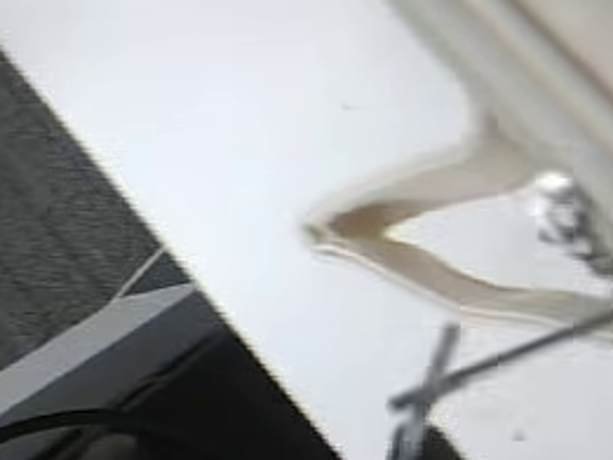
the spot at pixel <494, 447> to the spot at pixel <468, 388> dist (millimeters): 15
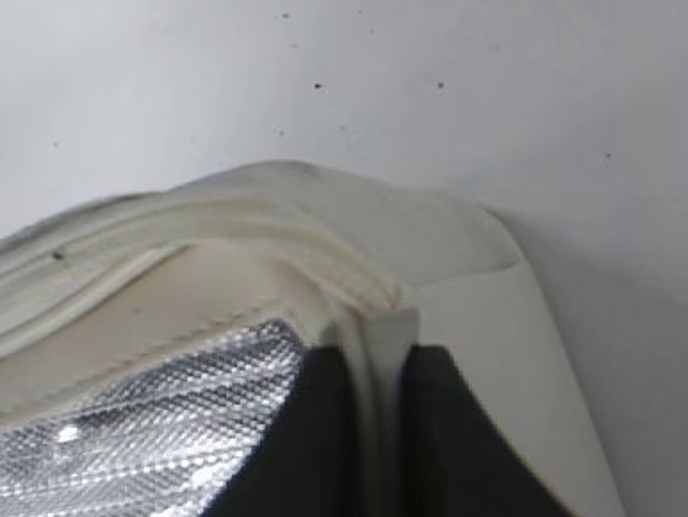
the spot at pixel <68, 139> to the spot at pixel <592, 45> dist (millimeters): 172
